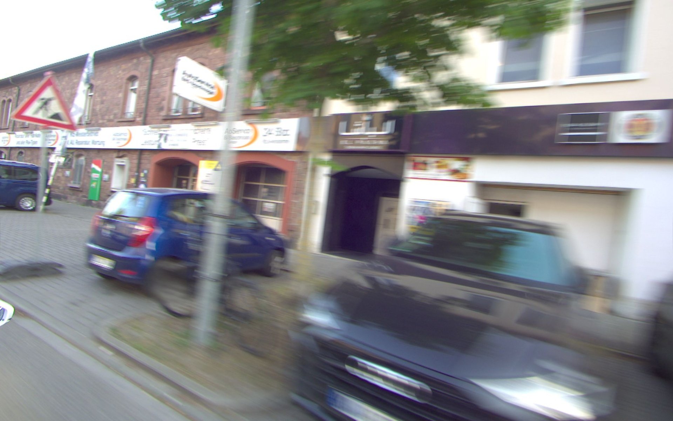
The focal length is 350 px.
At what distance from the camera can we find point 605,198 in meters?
7.44

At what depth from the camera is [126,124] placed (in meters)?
16.6

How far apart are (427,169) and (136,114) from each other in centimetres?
1432

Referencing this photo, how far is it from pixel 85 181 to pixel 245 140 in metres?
12.2

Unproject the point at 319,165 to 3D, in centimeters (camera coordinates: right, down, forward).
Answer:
(-24, -67, 444)

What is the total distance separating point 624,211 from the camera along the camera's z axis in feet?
23.2

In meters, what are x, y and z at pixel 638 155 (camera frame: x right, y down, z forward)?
(5.62, -1.16, 6.48)

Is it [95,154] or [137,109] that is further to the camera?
[95,154]

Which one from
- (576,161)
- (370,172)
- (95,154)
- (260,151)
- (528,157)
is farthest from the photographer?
(95,154)

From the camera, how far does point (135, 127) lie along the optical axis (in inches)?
638

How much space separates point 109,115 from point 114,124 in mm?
849

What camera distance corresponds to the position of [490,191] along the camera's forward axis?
8.65 m

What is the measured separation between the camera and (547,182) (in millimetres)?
7335

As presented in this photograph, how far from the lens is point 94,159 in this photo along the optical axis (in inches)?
711

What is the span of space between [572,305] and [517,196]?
21.4 feet

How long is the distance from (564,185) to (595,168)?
1.99ft

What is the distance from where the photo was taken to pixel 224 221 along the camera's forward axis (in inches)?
139

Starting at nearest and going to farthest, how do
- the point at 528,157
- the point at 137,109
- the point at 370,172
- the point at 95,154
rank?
the point at 528,157 < the point at 370,172 < the point at 137,109 < the point at 95,154

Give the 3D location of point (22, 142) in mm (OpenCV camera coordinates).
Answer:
(-21002, -4957, 23014)

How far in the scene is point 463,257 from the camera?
5613 millimetres

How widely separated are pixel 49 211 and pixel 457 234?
16.5 meters

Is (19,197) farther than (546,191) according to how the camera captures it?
Yes

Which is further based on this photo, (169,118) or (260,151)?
(169,118)
